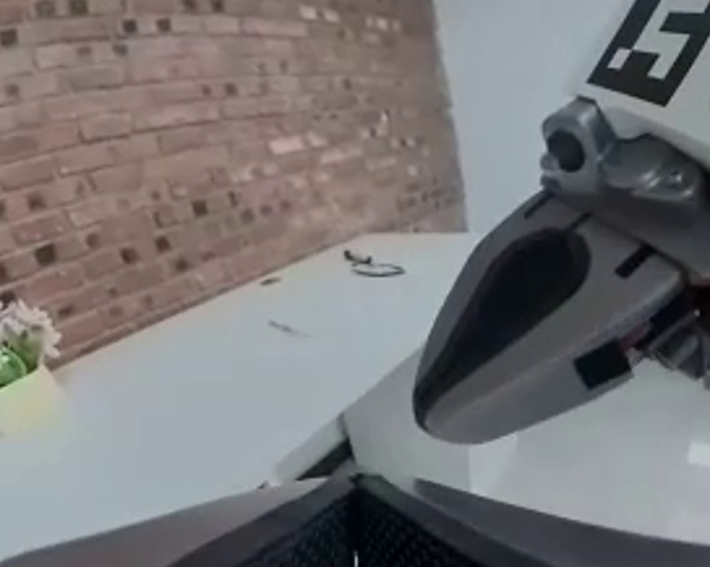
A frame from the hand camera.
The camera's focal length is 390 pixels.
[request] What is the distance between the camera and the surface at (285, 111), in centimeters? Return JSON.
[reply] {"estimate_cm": 113.0}
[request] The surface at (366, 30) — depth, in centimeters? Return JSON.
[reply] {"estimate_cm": 133.1}
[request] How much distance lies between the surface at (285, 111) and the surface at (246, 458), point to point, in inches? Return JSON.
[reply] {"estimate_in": 40.1}
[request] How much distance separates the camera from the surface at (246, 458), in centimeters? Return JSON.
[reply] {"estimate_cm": 41.5}
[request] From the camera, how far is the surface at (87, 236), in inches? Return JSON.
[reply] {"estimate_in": 31.0}
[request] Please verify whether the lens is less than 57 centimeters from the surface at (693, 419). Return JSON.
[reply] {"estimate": false}
